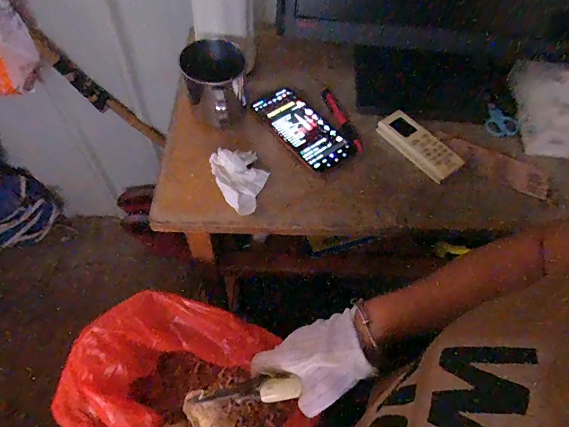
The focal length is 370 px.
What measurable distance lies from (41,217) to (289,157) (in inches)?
36.83

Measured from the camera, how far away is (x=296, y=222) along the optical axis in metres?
0.454

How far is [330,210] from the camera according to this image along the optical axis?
1.517 ft

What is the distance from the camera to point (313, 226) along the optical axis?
45.1cm

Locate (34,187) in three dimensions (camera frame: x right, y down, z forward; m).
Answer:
(-0.703, -0.074, 1.033)

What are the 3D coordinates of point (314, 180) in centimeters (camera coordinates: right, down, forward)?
(4.0, -4.4, 48.4)

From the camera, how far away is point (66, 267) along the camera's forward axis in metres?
1.175

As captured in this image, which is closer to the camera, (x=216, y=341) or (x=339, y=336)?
(x=339, y=336)

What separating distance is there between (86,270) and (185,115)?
93.2 cm

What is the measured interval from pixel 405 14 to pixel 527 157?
26.7 centimetres

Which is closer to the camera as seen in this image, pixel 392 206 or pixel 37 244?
pixel 392 206

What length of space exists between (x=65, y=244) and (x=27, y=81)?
613 mm

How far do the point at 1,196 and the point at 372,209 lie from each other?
1010 mm

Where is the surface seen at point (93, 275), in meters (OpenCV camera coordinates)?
(-0.641, 0.208, 1.229)

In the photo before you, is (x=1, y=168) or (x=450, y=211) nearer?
(x=450, y=211)

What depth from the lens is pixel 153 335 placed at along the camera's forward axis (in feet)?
1.599

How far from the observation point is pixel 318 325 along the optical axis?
0.407 metres

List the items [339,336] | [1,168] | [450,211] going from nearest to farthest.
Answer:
[339,336] → [450,211] → [1,168]

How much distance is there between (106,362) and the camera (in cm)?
43.0

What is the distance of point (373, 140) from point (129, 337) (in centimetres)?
41.7

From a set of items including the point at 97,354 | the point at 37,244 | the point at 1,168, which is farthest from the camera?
the point at 37,244

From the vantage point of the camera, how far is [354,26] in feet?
1.620

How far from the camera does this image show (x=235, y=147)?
1.646 ft
